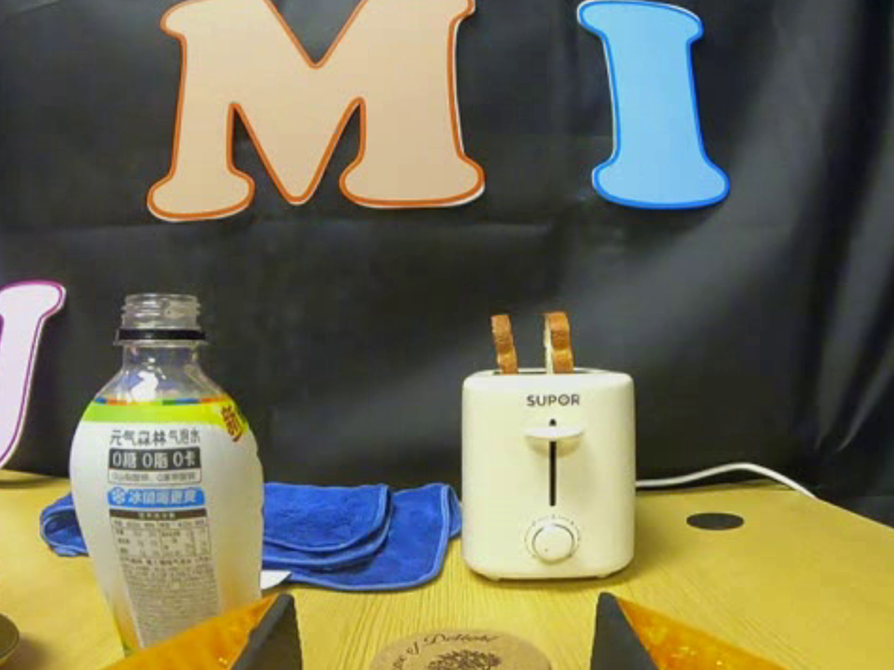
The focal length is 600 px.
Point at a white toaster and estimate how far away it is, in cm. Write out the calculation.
Position in the image: (546, 421)
Endpoints: (463, 473), (634, 473)
Size in the image = 634 - 463 = 171 px
True size ≈ 12.2 cm
Distance = focal length × true size / size in the image = 600 × 12.2 / 171 = 42.8 cm
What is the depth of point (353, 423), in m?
0.66
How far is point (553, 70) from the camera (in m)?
0.61
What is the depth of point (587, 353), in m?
0.65
